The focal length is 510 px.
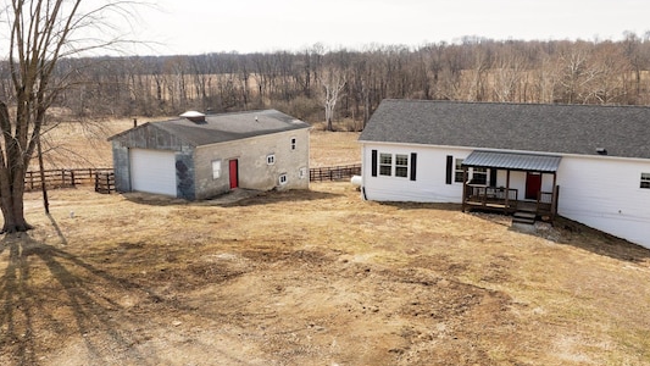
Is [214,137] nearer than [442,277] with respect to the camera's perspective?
No

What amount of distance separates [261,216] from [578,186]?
1249cm

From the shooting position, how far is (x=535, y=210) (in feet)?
63.8

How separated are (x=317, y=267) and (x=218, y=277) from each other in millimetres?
2639

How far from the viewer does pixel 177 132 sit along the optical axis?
76.5ft

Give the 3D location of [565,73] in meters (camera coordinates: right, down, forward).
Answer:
(26.64, -12.11, 56.09)

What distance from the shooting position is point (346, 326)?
1017cm

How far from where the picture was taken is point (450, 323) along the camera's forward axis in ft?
34.2

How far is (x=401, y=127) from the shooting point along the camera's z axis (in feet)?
77.2

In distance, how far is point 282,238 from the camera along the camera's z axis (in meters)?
16.6

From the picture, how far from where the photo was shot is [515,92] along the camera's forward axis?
64317 mm

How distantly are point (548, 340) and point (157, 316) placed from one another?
7772mm

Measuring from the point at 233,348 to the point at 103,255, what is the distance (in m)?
6.95

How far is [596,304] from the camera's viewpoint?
11908mm

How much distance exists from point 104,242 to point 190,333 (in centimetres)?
734

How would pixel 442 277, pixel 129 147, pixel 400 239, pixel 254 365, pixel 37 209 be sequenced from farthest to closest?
pixel 129 147 > pixel 37 209 > pixel 400 239 > pixel 442 277 > pixel 254 365

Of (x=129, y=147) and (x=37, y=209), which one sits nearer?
(x=37, y=209)

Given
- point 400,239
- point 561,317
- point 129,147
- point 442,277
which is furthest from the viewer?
point 129,147

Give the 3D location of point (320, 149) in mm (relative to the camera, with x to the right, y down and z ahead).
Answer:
(-558, -3847, 58061)

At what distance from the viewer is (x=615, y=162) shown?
1917 cm

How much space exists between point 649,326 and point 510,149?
11.1 metres

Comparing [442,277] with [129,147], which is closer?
[442,277]

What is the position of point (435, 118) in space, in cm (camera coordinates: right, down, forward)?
(516, -298, 2358)
